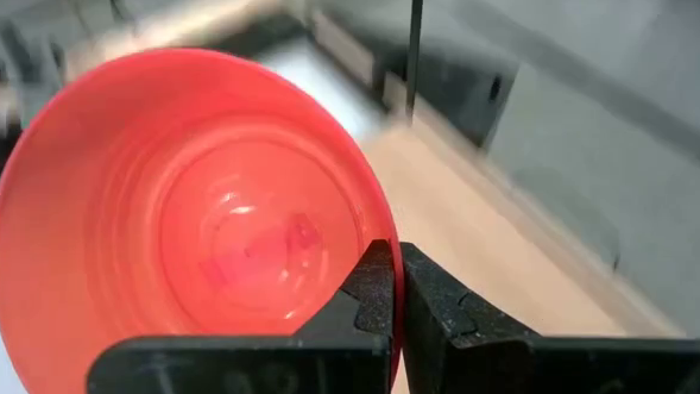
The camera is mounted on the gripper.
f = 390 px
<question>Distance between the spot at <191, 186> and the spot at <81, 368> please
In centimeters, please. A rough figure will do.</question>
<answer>The distance is about 7cm.</answer>
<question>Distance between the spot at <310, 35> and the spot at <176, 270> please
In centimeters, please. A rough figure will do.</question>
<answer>The distance is about 43cm.</answer>
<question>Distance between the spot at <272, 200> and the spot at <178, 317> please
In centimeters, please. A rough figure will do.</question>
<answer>The distance is about 6cm.</answer>
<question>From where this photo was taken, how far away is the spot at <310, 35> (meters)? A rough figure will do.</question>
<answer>It's about 0.51m away.</answer>
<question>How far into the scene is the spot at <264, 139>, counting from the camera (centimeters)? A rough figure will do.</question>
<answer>Roughly 15cm from the viewpoint.</answer>
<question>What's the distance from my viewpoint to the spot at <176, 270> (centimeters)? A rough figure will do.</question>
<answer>Maybe 16cm.</answer>
